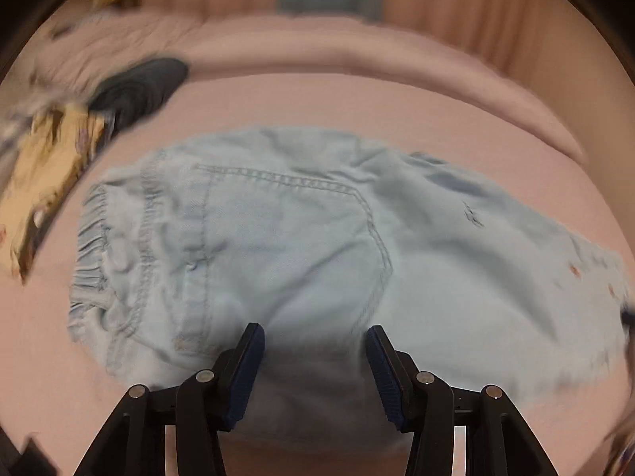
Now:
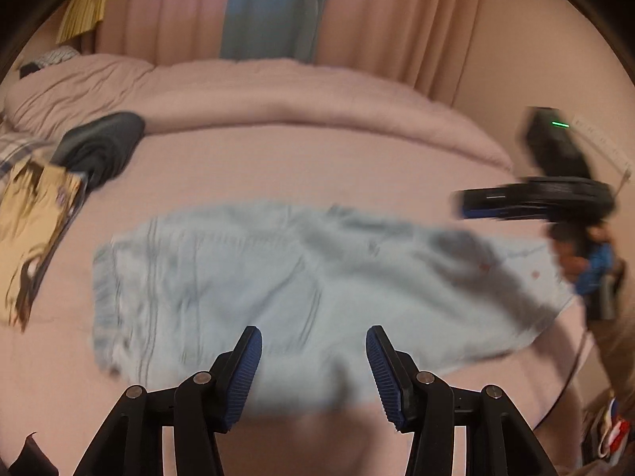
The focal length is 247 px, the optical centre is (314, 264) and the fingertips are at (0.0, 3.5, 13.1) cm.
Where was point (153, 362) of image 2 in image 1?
[136, 339]
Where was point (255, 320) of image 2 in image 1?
[289, 301]
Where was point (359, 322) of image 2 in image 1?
[435, 322]
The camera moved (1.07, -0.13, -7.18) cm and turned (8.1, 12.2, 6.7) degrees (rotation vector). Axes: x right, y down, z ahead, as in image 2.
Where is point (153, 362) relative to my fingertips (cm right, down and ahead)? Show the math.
Match in image 1: (136, 339)
Lens distortion: large, but it mostly cancels out here
Without the rotation = (136, 339) rotated by (-8.1, -12.2, -6.7) degrees = (38, 431)
Parallax in x = 38 - 153 = -115 px
Pixels from centre = 38 - 314 = -276 px
Depth = (focal length × move right - pixels from centre × move ahead) / parallax = (247 × 1.07 - (-276) × (-7.18)) / (-115) = (264.29 - 1981.68) / (-115) = -1717.39 / (-115) = 14.9 cm
Right of the camera ≈ -12.4 cm
Down from the camera ≈ 7.5 cm
Offset = (right, down, depth) - fingertips = (-12.4, 7.5, 14.9) - (0.0, 3.5, 13.1) = (-12.4, 4.0, 1.8) cm
Is that point where the fingertips would close? no
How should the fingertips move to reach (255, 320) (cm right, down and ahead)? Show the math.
Match in image 1: (289, 301)
Lens distortion: small
Without the rotation = (289, 301) rotated by (-8.1, -12.2, -6.7) degrees = (239, 346)
Parallax in y = 346 - 320 = 26 px
Pixels from centre = 346 - 264 = 82 px
Depth = (focal length × move down - pixels from centre × move ahead) / parallax = (247 × (-0.13) - 82 × (-7.18)) / 26 = (-32.11 - (-588.76)) / 26 = 556.65 / 26 = 21.4 cm
Right of the camera ≈ -5.3 cm
Down from the camera ≈ 5.0 cm
Offset = (right, down, depth) - fingertips = (-5.3, 5.0, 21.4) - (0.0, 3.5, 13.1) = (-5.3, 1.5, 8.3) cm
Is that point where the fingertips would close? no
